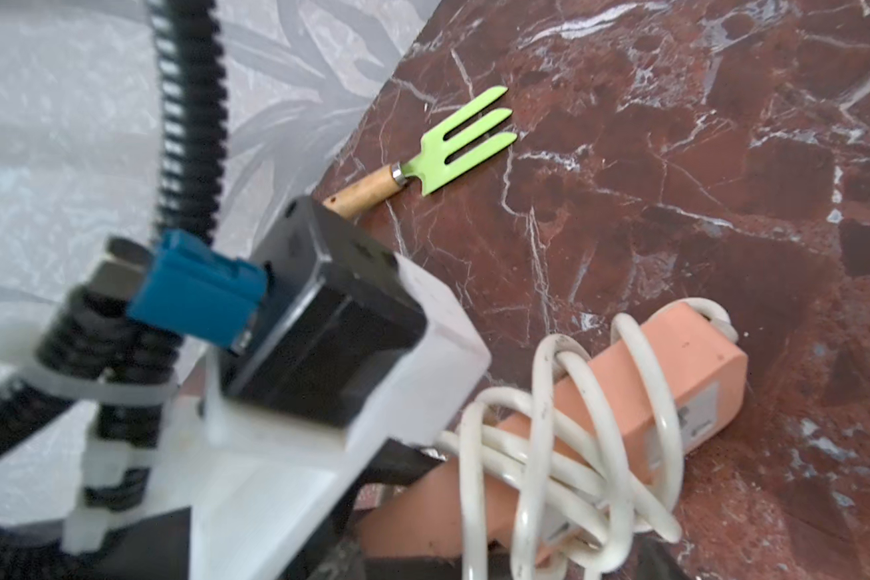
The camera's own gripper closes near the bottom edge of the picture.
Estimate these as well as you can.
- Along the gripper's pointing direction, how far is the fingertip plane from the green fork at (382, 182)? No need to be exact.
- About 32 centimeters, forward only.
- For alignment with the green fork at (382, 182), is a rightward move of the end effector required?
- No
